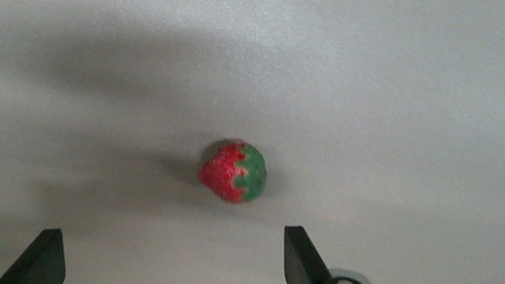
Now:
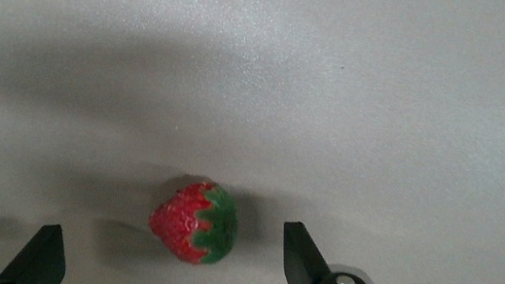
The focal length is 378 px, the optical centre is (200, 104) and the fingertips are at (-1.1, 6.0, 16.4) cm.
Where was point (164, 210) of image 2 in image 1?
[209, 164]
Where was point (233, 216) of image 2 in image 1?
[263, 167]
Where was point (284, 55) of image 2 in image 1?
[295, 41]
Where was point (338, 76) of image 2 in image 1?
[339, 54]
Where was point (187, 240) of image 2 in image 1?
[229, 184]
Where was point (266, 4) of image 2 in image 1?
[278, 1]
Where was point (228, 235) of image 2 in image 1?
[260, 181]
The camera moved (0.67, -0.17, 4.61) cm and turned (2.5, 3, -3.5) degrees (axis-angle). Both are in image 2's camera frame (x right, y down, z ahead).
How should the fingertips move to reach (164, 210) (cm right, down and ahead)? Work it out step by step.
Same point in image 1: (209, 164)
Lens distortion: small
With the camera's turn undone = (209, 164) rotated by (-2.5, -3, 3.5) degrees = (185, 181)
Disparity in y = 181 - 210 = -29 px
Pixels from centre = 181 - 104 = 77 px
Depth = (focal length * move down - pixels from centre * move ahead) / disparity = (378 * (-0.17) - 77 * 4.61) / (-29) = (-64.26 - 354.97) / (-29) = -419.23 / (-29) = 14.5 cm
Right of the camera = (x - centre x) * depth / focal length = (164 - 200) * 14.5 / 378 = -1.4 cm
Down from the camera = (y - centre y) * depth / focal length = (210 - 104) * 14.5 / 378 = 4.1 cm
From the fingertips = (right, down, depth) - fingertips = (-1.4, 4.1, 14.5) - (-1.1, 6.0, 16.4) = (-0.3, -1.9, -1.9) cm
Between the fingers? no
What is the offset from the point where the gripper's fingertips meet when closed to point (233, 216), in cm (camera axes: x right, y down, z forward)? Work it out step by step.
Same point in image 1: (263, 167)
Lens distortion: small
With the camera's turn undone = (263, 167) rotated by (-2.5, -3, 3.5) degrees = (239, 187)
Disparity in y = 187 - 216 = -29 px
Pixels from centre = 187 - 104 = 83 px
Depth = (focal length * move down - pixels from centre * move ahead) / disparity = (378 * (-0.17) - 83 * 4.61) / (-29) = (-64.26 - 382.63) / (-29) = -446.89 / (-29) = 15.4 cm
Right of the camera = (x - centre x) * depth / focal length = (233 - 200) * 15.4 / 378 = 1.3 cm
Down from the camera = (y - centre y) * depth / focal length = (216 - 104) * 15.4 / 378 = 4.6 cm
From the fingertips = (right, down, depth) - fingertips = (1.3, 4.6, 15.4) - (-1.1, 6.0, 16.4) = (2.4, -1.4, -1.0) cm
Between the fingers? maybe
